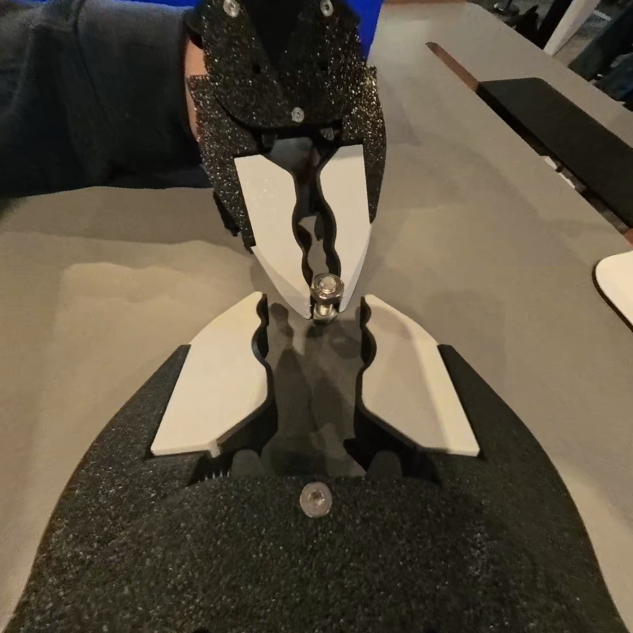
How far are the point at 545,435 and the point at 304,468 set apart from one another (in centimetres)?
13.6

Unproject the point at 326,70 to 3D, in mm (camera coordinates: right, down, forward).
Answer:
(5, -113, 122)

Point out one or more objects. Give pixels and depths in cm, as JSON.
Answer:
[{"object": "white board", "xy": [616, 291], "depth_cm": 19.4}, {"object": "silver nut", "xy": [327, 286], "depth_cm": 14.3}, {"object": "grey table", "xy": [120, 308], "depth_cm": 17.0}, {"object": "black mat", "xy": [565, 137], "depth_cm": 29.2}, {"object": "silver bolt", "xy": [323, 311], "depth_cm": 15.7}]

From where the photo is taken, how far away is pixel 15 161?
0.587ft

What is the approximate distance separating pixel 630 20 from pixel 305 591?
228.8 cm

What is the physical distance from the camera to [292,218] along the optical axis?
140 mm

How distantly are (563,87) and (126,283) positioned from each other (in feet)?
1.826

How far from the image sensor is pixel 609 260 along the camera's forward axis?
0.682ft

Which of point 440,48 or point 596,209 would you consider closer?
point 596,209

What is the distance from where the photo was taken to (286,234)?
14.1 centimetres

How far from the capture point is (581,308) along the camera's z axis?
19.0cm

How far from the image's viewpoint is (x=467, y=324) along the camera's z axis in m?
0.179

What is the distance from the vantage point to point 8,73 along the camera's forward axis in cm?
14.9

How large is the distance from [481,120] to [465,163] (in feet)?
0.291

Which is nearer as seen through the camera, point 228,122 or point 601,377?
point 228,122

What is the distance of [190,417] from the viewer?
67 mm

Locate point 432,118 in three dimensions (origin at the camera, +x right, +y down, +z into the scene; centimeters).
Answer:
(12.9, -21.9, 29.4)
